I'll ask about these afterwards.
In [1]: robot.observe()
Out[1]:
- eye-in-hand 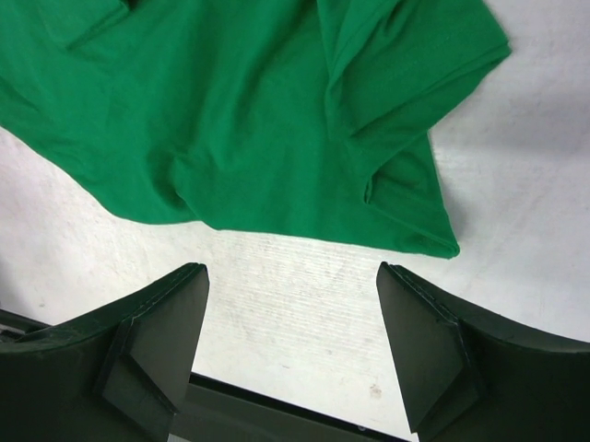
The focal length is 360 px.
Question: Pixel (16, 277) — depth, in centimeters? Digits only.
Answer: 47.8

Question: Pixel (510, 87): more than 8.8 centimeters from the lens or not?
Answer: yes

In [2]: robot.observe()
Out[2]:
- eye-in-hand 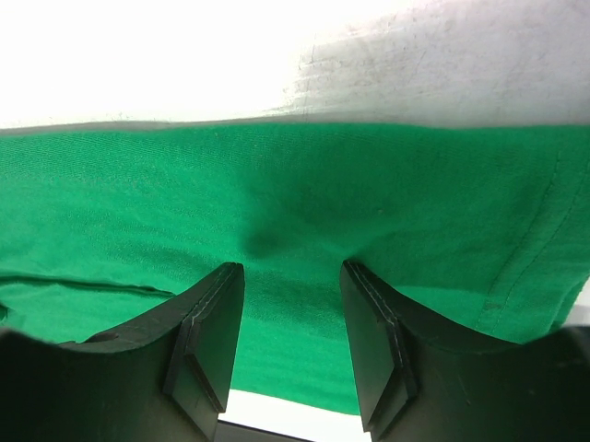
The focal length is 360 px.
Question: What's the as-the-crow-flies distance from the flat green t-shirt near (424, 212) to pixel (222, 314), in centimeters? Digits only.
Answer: 6.9

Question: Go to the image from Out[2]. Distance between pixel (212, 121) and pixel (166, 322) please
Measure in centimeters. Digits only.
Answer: 6.4

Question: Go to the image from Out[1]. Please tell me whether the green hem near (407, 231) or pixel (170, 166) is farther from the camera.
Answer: pixel (170, 166)

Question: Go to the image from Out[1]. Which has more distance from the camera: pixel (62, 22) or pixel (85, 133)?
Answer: pixel (85, 133)

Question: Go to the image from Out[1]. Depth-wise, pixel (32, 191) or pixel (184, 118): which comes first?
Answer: pixel (184, 118)

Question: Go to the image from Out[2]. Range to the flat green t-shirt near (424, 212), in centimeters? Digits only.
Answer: 11.1

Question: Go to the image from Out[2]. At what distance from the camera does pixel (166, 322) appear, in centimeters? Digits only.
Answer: 8.3

